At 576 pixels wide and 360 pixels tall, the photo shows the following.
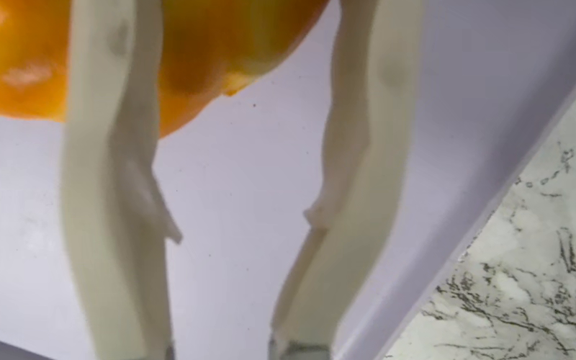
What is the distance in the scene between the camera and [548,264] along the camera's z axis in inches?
7.85

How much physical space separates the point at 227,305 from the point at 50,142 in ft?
0.27

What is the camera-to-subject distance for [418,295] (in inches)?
7.09

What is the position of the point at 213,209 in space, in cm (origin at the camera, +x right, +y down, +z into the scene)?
(-2.7, 1.0, 16.6)

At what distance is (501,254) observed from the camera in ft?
0.64

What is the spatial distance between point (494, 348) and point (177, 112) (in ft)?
0.57

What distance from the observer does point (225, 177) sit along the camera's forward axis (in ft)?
0.53

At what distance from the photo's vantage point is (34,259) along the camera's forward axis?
0.16 m

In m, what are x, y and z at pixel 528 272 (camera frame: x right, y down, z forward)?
(0.093, 0.035, 0.200)

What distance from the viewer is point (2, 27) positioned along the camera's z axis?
0.09 metres

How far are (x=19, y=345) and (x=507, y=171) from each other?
0.19 m

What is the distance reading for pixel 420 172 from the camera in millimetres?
173

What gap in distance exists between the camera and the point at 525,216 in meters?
0.19

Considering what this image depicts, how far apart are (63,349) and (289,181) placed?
11.0cm

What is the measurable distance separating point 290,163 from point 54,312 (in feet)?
0.34

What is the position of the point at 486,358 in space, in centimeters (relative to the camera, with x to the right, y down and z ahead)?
(8.4, 7.4, 21.3)

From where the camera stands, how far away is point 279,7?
0.324 feet
